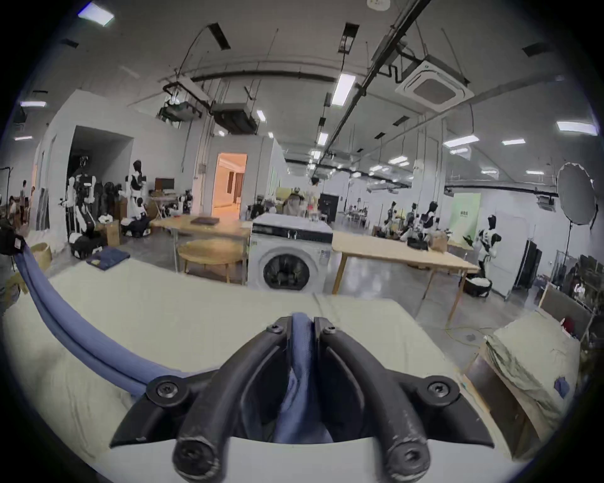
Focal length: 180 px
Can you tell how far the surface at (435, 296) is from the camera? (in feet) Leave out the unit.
7.3

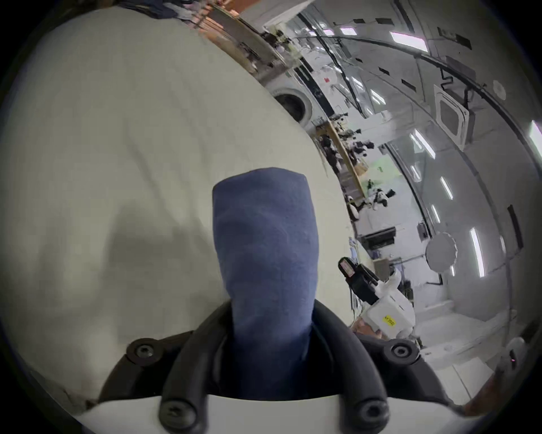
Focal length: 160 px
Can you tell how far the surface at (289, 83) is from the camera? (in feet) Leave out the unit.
3.2

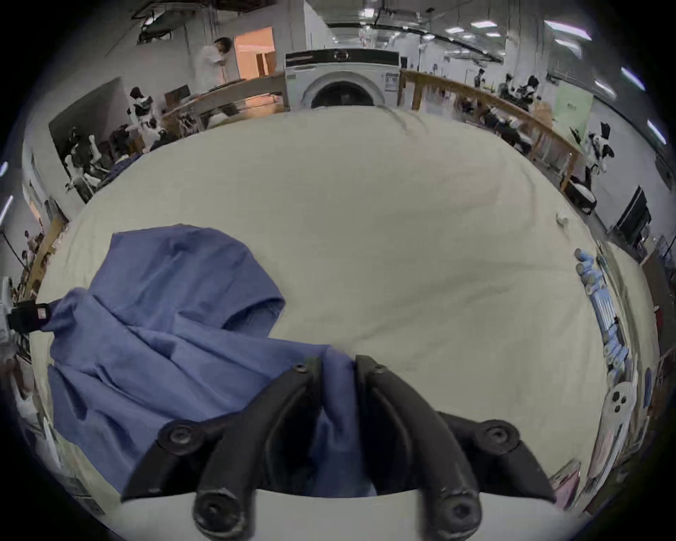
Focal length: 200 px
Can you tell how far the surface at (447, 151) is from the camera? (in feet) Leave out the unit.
1.0

